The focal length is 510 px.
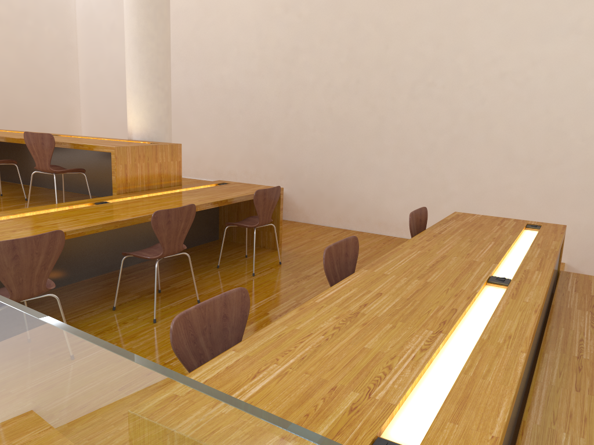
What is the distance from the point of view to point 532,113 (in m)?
4.80

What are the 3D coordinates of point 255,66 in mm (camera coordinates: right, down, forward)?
(-502, -1891, 6223)

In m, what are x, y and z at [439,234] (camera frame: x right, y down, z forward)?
(0.87, 0.07, 3.12)

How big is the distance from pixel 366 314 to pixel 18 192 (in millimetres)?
4818

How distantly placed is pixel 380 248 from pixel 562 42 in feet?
8.15

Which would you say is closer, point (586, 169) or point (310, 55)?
point (586, 169)

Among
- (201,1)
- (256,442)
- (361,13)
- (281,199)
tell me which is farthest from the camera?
(201,1)

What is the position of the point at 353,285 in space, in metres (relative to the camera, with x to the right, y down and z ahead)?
(0.23, 0.26, 2.11)

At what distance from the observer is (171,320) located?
3207 millimetres

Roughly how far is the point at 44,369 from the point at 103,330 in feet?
5.99

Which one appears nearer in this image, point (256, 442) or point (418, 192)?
point (256, 442)

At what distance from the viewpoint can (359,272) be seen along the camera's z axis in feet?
7.53

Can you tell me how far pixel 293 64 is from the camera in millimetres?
5961

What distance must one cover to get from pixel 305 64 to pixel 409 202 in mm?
1977

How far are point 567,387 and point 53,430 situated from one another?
1798 mm

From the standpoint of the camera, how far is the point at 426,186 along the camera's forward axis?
17.8ft

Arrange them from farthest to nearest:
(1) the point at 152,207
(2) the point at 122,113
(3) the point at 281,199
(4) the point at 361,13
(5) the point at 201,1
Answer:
(2) the point at 122,113 > (5) the point at 201,1 > (4) the point at 361,13 > (3) the point at 281,199 > (1) the point at 152,207

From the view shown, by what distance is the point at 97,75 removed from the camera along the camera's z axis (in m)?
7.60

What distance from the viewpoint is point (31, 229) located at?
9.36ft

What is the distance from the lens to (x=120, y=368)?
1.10 m

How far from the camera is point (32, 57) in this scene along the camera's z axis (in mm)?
7129

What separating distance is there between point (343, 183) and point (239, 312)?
425 centimetres
